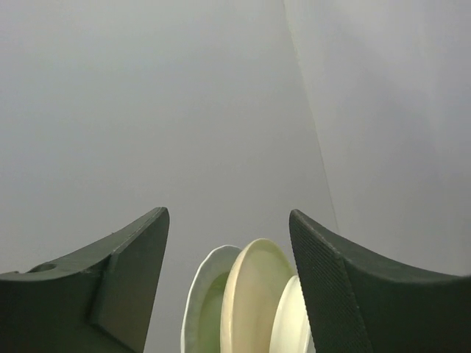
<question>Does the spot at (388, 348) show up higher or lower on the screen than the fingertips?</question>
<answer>lower</answer>
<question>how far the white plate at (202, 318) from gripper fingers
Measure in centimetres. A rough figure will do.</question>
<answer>19 cm</answer>
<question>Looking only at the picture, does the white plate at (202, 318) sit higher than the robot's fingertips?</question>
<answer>no</answer>
